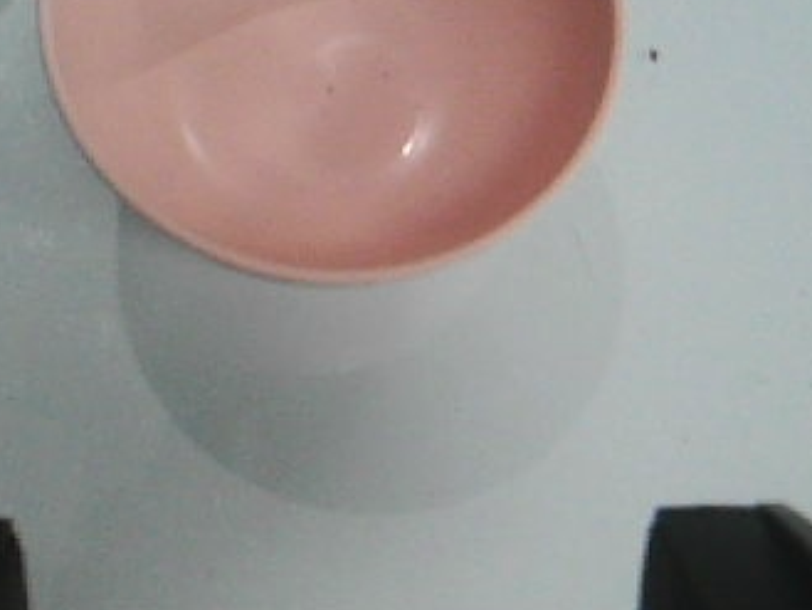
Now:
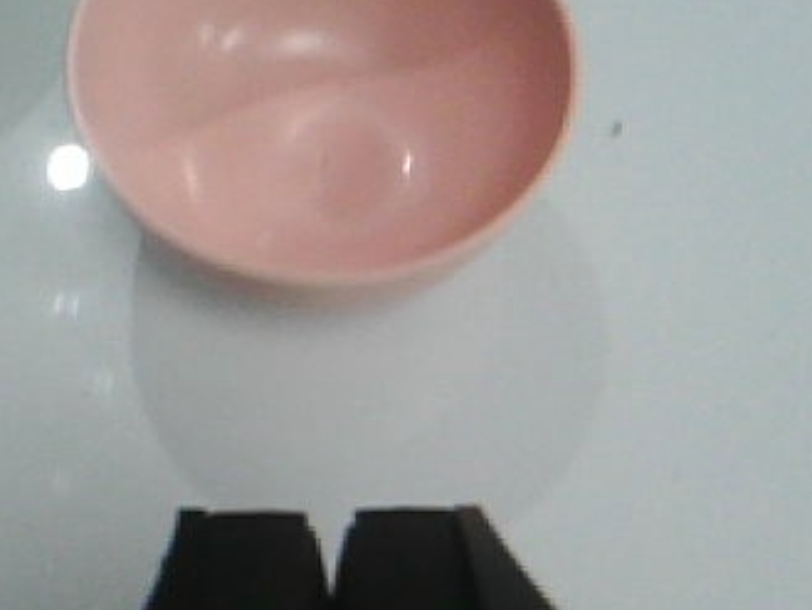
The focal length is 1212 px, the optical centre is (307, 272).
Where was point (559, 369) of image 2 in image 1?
[563, 337]
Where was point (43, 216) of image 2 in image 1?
[16, 138]
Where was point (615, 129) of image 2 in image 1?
[653, 56]
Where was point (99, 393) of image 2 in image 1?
[77, 350]
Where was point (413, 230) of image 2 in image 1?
[419, 185]
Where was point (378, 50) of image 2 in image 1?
out of view
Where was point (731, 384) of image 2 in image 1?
[741, 359]
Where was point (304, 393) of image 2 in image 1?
[294, 356]
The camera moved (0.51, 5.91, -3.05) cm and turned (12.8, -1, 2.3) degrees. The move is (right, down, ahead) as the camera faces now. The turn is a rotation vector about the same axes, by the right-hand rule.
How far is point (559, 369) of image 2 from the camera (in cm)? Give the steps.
In image 1: (563, 337)
Lens distortion: small
With the camera's turn undone = (563, 337) rotated by (-12.8, 1, -2.3) degrees = (603, 606)
Disparity in y = 606 - 369 = 237 px
Pixels from centre = 606 - 272 = 334 px
Depth = (focal length × move down - pixels from centre × move ahead) / disparity = (1212 × 5.91 - 334 × (-3.05)) / 237 = (7162.92 - (-1018.7)) / 237 = 8181.62 / 237 = 34.5 cm
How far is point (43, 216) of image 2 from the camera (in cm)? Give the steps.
In image 1: (16, 138)
Lens distortion: small
With the camera's turn undone = (16, 138) rotated by (-12.8, 1, -2.3) degrees = (38, 421)
Disparity in y = 421 - 216 = 205 px
Pixels from centre = 421 - 272 = 149 px
Depth = (focal length × move down - pixels from centre × move ahead) / disparity = (1212 × 5.91 - 149 × (-3.05)) / 205 = (7162.92 - (-454.45)) / 205 = 7617.37 / 205 = 37.2 cm
